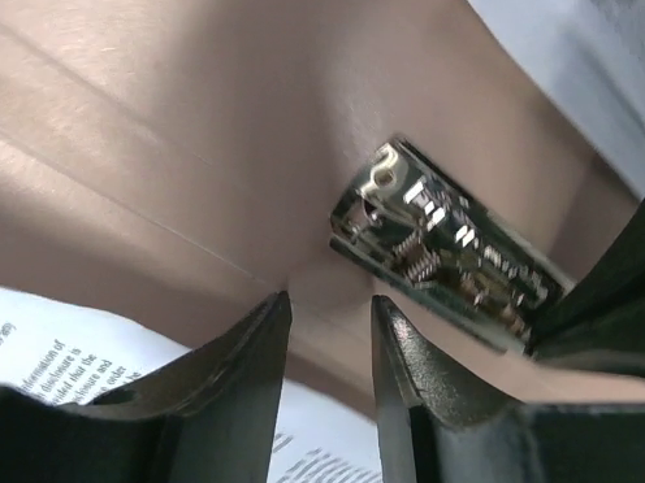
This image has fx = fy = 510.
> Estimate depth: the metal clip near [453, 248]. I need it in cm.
15.4 centimetres
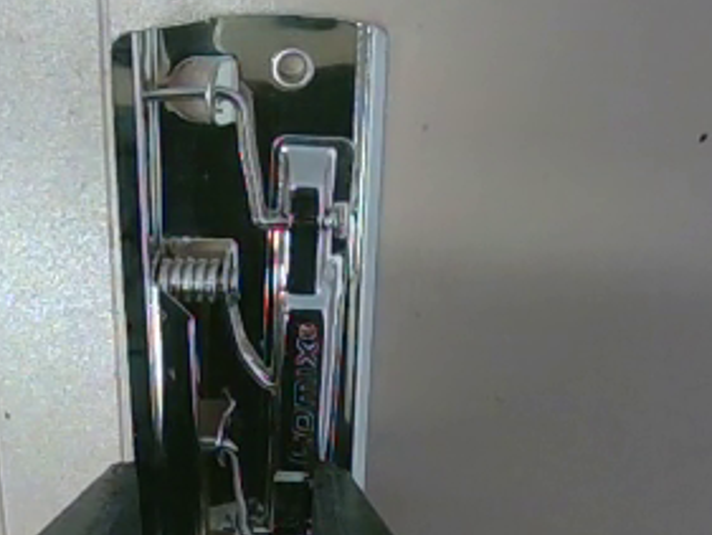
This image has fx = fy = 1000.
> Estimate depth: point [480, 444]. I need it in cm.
14.7 centimetres
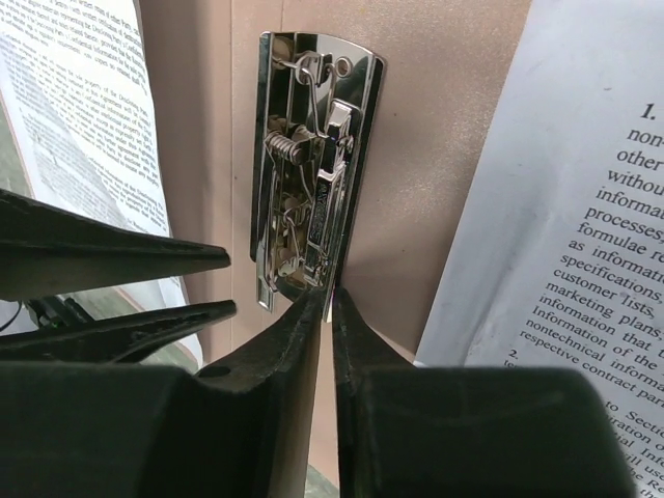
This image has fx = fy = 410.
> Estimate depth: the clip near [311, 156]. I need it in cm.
12.8 centimetres
